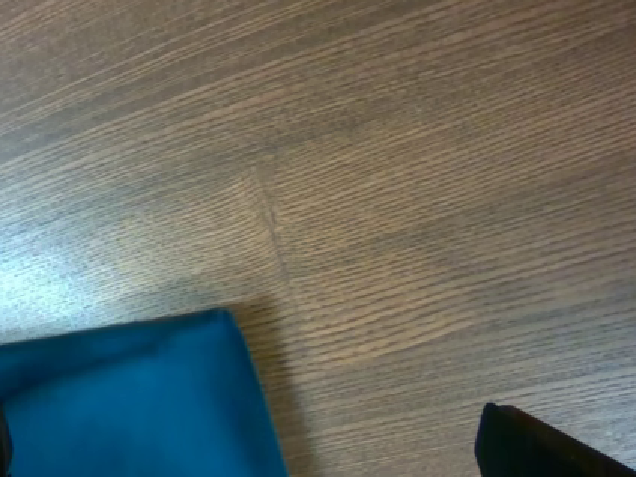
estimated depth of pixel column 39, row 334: 237 mm
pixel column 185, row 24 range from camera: 228 mm
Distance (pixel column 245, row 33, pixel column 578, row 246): 174 mm
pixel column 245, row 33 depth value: 227 mm
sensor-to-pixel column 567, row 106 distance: 220 mm
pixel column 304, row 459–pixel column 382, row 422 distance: 42 mm
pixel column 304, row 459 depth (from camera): 232 mm
